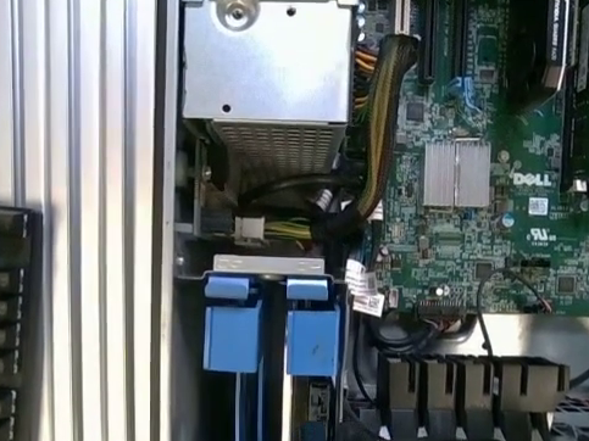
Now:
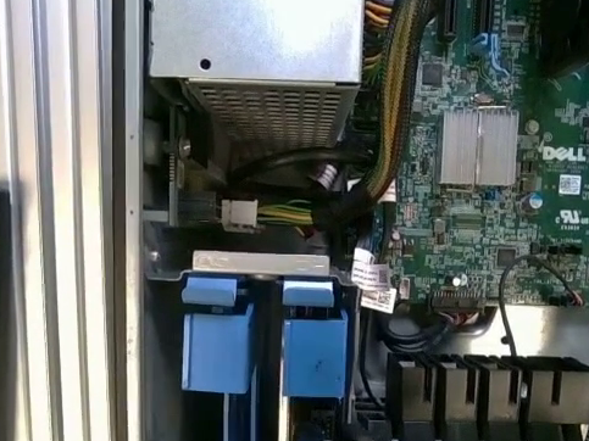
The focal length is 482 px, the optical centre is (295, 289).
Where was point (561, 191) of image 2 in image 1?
[531, 212]
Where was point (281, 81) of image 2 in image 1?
[285, 121]
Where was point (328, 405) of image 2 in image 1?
[323, 384]
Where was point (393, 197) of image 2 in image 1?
[380, 216]
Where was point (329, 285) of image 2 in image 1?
[324, 283]
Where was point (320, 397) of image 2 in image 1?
[316, 376]
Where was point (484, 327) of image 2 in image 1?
[466, 334]
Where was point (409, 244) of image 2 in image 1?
[396, 258]
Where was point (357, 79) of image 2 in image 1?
[346, 119]
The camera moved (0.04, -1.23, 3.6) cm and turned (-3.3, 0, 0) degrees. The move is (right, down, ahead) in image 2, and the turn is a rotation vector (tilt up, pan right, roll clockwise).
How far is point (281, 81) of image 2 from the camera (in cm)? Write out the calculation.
In image 1: (285, 121)
Lens distortion: small
Without the rotation = (285, 121) rotated by (3.3, 0, 0) degrees = (285, 89)
Shift in y = 89 - 81 = 8 px, too small to triangulate
Depth ≈ 14.2 cm
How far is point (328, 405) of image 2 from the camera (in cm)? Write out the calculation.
In image 1: (323, 384)
Lens distortion: small
Without the rotation = (323, 384) rotated by (3.3, 0, 0) degrees = (323, 355)
Shift in y = 355 - 405 = -50 px
Pixels from centre = 355 - 289 = 66 px
Depth = (focal length × move down - pixels from centre × move ahead) / shift = (482 × (-1.23) - 66 × 3.6) / (-50) = (-592.86 - 237.6) / (-50) = -830.46 / (-50) = 16.6 cm
